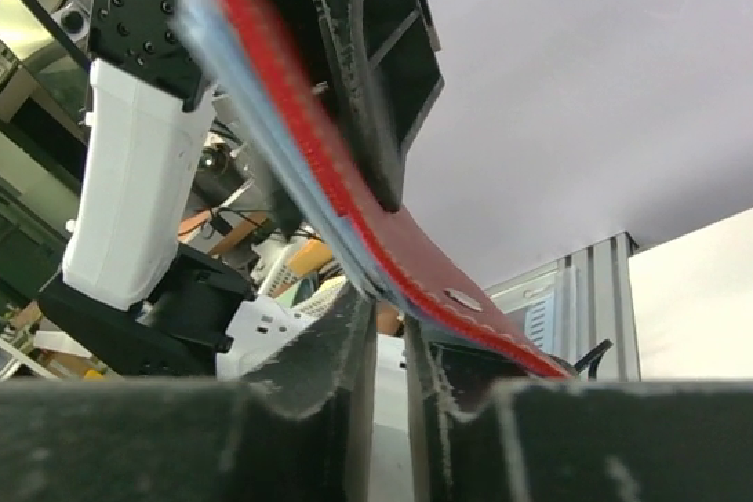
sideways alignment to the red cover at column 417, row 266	6 millimetres right.
